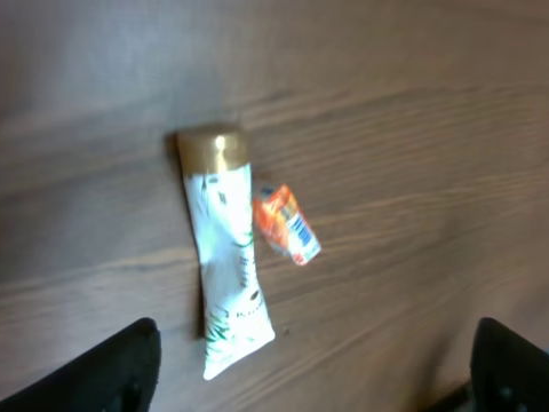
[request] Does a 2 cm opening suffice to grasp the orange packet across its width?
A. Yes B. No
[reply] B
[request] longest dimension the orange packet
A. 7.5 cm B. 3.9 cm C. 14.4 cm
[reply] A
[request] Depth reading at the orange packet?
A. 29.3 cm B. 17.6 cm
[reply] A
